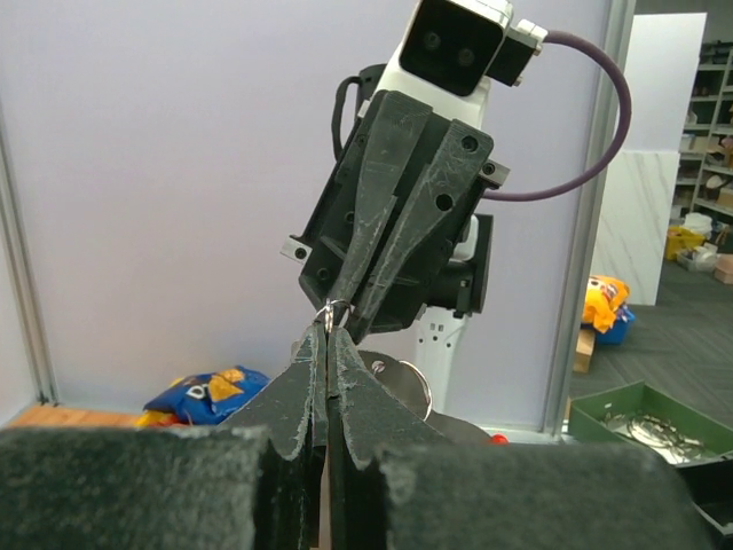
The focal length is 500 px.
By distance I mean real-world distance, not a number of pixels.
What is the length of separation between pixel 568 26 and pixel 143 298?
0.842 meters

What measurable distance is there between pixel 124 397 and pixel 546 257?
0.864 metres

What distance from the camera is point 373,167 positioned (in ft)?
0.716

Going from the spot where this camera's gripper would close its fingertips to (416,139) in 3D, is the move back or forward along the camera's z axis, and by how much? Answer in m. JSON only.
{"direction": "forward", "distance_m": 0.074}

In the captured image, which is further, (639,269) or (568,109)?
(639,269)

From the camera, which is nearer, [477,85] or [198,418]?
[477,85]

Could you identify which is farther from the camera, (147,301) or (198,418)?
(147,301)

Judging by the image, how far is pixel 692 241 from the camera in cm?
488.8

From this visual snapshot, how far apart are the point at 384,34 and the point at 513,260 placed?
41.4 centimetres

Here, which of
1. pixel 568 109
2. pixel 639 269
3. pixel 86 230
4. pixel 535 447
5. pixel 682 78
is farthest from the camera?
pixel 639 269

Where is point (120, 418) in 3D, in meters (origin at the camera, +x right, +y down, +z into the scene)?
(-0.475, 0.278, 0.918)

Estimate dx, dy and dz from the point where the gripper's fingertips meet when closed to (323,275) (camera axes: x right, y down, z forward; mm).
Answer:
(-9, -19, 88)

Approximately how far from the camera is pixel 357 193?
0.212 m

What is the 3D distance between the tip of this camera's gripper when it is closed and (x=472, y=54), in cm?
16.2

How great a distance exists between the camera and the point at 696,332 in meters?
3.433

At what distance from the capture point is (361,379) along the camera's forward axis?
105 millimetres

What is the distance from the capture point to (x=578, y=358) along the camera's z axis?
2903mm

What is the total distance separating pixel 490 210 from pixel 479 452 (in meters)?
0.819

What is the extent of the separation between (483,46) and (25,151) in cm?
91.9

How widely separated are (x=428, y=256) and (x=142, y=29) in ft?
2.512

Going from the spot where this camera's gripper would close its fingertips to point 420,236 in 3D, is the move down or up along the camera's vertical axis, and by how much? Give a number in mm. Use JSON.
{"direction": "up", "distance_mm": 35}

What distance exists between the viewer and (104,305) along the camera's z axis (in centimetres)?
93.3

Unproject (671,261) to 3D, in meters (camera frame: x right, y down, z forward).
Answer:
(2.944, -0.127, 4.994)

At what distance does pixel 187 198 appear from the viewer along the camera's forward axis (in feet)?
2.805

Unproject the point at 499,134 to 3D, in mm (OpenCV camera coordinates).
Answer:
(205, -218, 787)

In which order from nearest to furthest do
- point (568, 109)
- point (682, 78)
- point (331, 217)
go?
1. point (331, 217)
2. point (568, 109)
3. point (682, 78)

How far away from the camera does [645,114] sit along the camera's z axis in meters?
3.641
